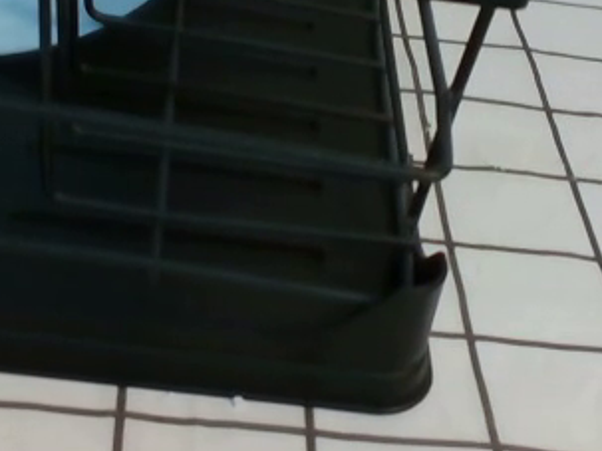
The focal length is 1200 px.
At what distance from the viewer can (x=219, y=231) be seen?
36.2cm

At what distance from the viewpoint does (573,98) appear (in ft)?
1.548

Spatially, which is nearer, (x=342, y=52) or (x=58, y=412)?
(x=58, y=412)

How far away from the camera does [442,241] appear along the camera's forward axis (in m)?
0.398

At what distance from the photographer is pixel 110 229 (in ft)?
1.158

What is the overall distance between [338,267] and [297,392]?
4.5 cm

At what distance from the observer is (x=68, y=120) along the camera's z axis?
299mm

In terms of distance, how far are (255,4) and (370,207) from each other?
112mm

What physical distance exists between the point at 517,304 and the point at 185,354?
0.116 m

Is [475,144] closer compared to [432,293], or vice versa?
[432,293]

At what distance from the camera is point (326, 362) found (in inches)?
13.11

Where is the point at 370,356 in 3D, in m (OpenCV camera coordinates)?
(0.019, 0.037, 0.336)

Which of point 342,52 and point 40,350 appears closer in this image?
point 40,350

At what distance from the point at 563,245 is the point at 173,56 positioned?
0.148 metres

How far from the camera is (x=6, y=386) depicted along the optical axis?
0.318 m

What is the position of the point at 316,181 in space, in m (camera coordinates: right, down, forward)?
(0.005, -0.014, 0.389)

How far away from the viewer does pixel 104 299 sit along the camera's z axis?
1.083 feet

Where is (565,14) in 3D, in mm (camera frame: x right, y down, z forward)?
(111, -89, 515)

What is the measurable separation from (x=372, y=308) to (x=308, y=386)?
2.8 cm

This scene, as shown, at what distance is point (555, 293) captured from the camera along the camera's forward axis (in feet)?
1.286

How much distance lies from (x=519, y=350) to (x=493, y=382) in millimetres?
17
